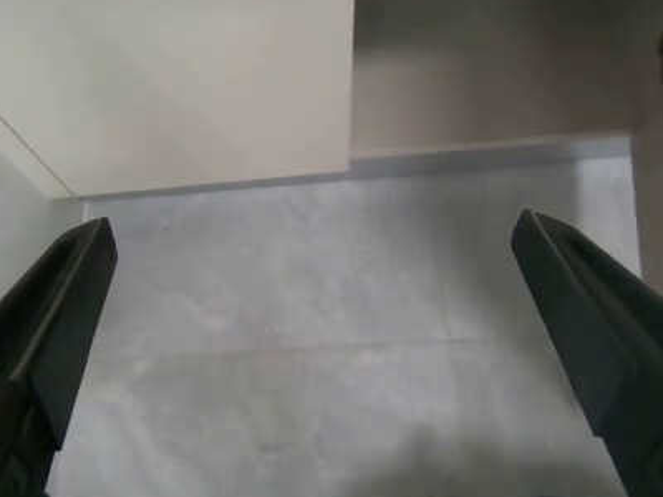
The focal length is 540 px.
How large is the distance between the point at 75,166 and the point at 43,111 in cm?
11.5

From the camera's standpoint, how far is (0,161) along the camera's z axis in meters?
0.61

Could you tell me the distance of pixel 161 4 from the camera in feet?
1.48

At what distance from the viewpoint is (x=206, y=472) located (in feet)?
2.27

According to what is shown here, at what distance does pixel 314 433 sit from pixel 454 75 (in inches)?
20.66

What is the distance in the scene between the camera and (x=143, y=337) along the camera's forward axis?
75.9cm

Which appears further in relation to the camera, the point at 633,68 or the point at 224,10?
the point at 633,68

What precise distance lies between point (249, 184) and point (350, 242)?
0.596 ft

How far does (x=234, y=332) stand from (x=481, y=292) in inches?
13.92

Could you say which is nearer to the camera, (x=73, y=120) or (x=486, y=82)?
(x=73, y=120)

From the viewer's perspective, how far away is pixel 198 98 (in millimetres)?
572

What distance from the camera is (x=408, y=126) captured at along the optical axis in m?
0.74

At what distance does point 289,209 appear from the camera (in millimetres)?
832

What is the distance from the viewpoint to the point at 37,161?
64.1cm

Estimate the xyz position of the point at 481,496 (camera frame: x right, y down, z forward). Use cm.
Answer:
(18.6, 31.1, 69.1)

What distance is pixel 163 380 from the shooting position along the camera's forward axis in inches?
29.04

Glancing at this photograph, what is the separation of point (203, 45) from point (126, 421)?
0.51m

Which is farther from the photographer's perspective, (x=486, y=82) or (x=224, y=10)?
(x=486, y=82)

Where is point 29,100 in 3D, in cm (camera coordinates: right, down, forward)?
(-31.7, -15.6, 53.8)

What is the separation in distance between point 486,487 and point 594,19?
657 millimetres

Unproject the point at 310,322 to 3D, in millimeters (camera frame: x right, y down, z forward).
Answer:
(-31, 105, 768)
